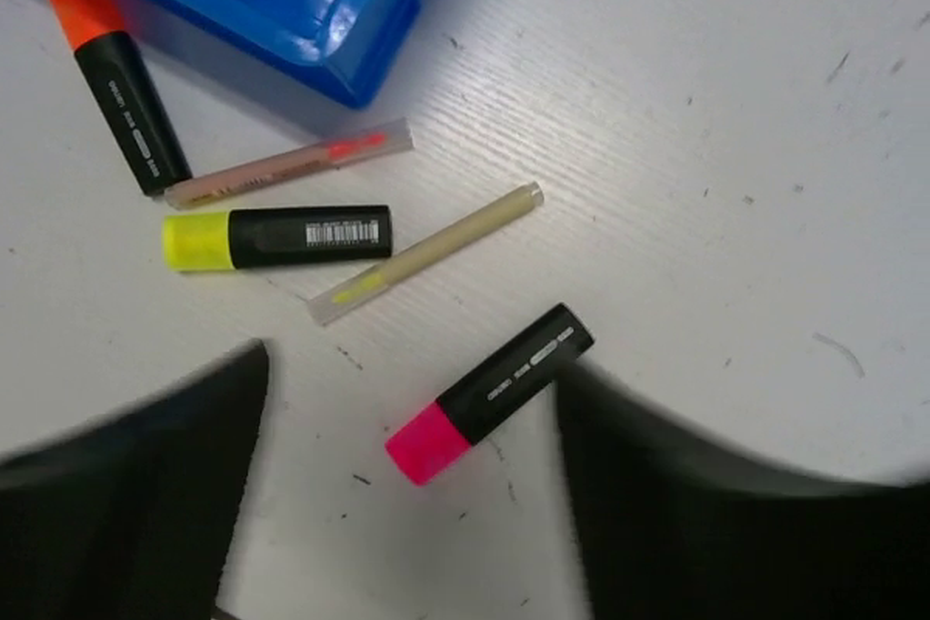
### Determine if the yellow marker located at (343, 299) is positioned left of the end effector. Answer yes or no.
Yes.

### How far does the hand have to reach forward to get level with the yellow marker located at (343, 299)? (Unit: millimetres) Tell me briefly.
Approximately 94 mm.

